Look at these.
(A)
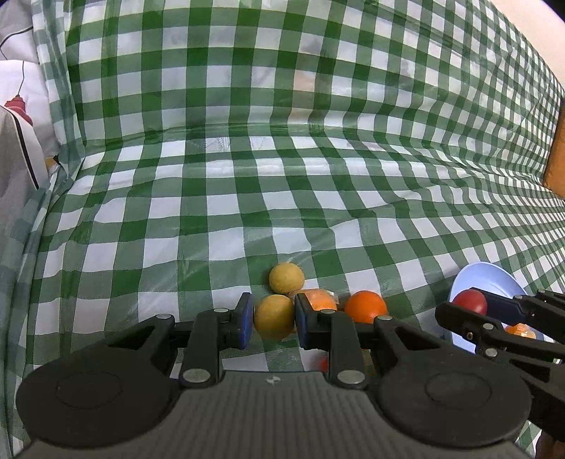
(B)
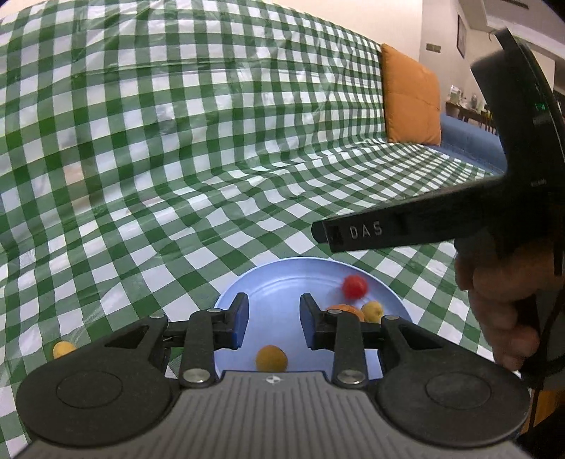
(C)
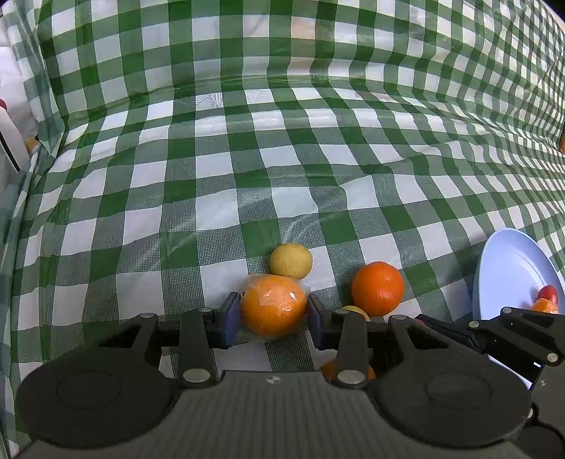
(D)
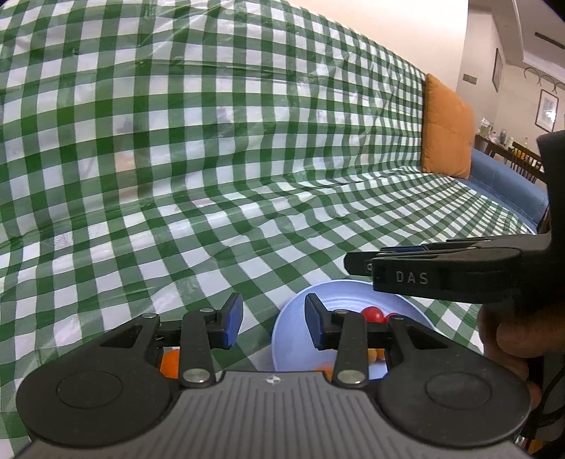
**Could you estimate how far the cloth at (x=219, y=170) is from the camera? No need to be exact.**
47 centimeters.

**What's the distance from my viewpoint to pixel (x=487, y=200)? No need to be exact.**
85 centimeters.

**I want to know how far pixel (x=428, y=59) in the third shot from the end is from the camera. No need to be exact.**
204 centimeters.

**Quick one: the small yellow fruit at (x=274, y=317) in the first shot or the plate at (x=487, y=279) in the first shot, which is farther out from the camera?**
The plate.

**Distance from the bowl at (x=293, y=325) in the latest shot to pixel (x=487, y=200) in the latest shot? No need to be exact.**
110 centimeters.

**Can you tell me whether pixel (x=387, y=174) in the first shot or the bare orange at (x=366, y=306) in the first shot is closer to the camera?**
The bare orange at (x=366, y=306) in the first shot.

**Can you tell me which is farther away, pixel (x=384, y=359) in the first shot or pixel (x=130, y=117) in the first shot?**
Pixel (x=130, y=117) in the first shot.

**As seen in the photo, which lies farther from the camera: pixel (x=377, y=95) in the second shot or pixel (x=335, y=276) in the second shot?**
Pixel (x=377, y=95) in the second shot.

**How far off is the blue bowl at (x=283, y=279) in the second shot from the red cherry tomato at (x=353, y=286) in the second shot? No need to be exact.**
8 centimeters.

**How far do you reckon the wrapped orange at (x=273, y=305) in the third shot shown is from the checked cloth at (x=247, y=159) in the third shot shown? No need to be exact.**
15 centimeters.

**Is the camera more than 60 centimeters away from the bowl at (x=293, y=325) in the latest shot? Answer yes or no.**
No.

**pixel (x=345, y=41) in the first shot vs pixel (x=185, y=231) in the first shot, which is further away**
Pixel (x=345, y=41) in the first shot.

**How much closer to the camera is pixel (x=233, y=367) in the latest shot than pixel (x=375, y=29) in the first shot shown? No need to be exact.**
6 centimeters.

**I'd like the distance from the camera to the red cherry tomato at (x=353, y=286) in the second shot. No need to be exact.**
27 centimeters.

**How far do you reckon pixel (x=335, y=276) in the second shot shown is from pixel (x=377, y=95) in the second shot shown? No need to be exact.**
87 centimeters.

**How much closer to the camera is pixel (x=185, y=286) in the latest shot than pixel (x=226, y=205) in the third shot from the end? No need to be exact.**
13 centimeters.

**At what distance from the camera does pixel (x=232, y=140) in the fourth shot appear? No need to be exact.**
45 centimeters.

